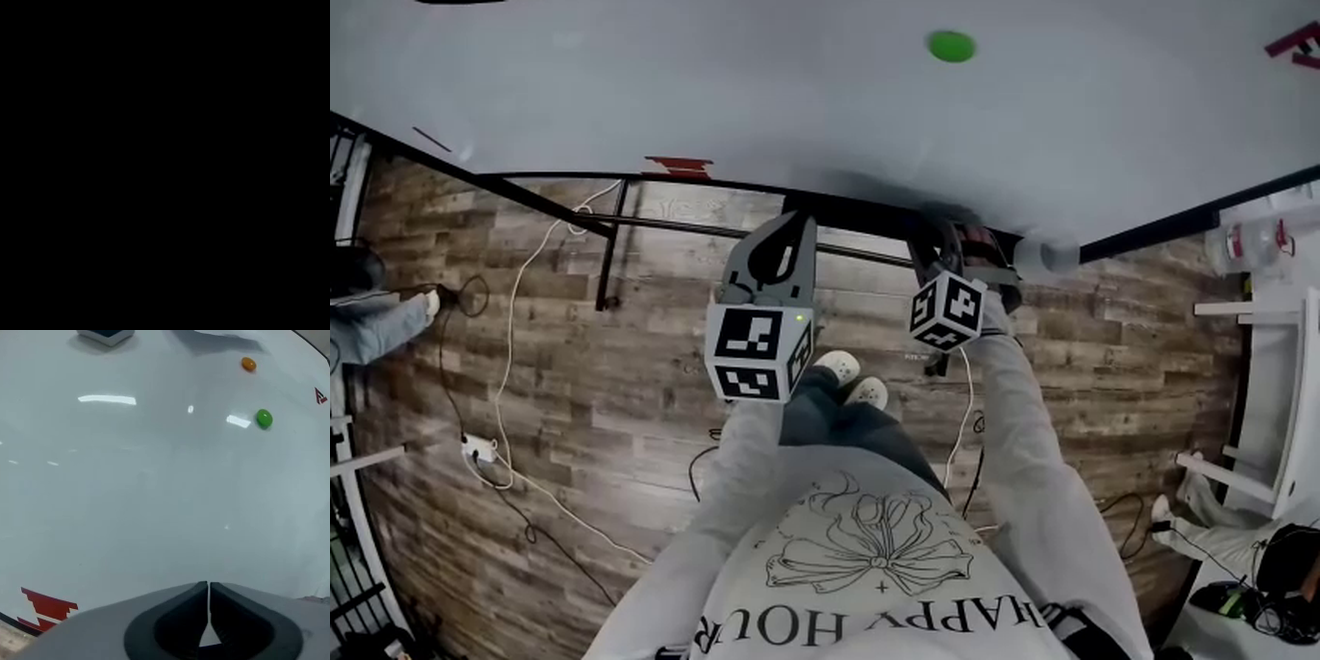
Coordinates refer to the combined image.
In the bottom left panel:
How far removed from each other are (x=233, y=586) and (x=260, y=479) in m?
0.16

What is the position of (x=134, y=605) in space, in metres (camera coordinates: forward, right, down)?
(0.069, -0.020, 0.059)

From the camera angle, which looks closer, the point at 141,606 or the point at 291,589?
the point at 141,606

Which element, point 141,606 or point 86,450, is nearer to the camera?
point 141,606

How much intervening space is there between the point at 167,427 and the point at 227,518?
141 millimetres

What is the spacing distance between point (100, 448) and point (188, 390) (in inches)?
5.54

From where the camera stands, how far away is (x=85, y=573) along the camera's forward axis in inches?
6.74

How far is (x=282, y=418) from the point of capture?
0.19m

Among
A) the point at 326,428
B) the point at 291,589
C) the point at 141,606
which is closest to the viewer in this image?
the point at 141,606

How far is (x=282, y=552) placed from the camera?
0.17 meters

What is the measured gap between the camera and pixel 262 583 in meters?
0.17

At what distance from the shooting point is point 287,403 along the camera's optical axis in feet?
0.63

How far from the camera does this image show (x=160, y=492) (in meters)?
0.18

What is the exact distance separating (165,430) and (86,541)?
16.6cm

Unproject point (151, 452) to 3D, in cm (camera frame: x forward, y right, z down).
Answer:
(18.0, -1.7, -5.1)

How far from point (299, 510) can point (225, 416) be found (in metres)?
0.20

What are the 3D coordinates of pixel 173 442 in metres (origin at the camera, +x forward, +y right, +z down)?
(0.181, 0.009, -0.065)

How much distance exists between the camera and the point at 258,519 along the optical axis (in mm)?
176

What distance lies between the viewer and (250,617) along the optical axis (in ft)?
0.16

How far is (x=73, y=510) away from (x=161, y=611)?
163 millimetres

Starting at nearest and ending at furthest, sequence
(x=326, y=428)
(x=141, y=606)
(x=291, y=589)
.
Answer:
(x=141, y=606), (x=291, y=589), (x=326, y=428)

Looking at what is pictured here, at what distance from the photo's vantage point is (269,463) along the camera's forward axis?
18.2cm

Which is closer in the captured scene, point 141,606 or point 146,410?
point 141,606
